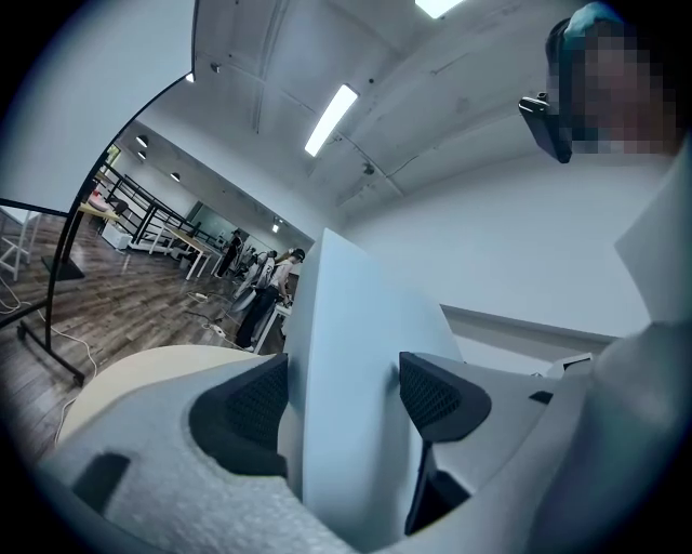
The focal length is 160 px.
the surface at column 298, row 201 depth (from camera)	324.0 centimetres
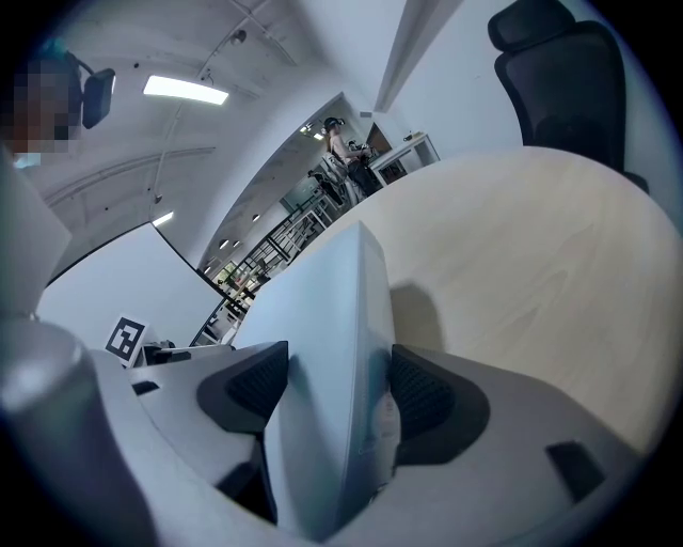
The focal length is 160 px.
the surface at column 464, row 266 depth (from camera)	16.8 centimetres
